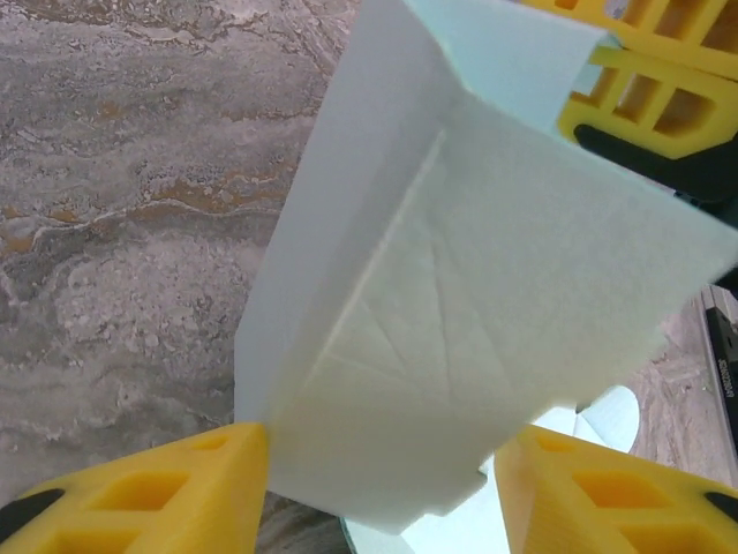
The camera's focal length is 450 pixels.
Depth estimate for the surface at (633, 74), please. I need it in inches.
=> 4.4 inches.
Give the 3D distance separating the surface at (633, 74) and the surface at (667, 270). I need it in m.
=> 0.075 metres.
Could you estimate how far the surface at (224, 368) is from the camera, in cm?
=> 14.7 centimetres.
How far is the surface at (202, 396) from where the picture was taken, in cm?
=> 13.9 centimetres.
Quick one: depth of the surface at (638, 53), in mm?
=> 109 millimetres.
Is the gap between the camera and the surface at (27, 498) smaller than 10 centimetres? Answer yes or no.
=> Yes.
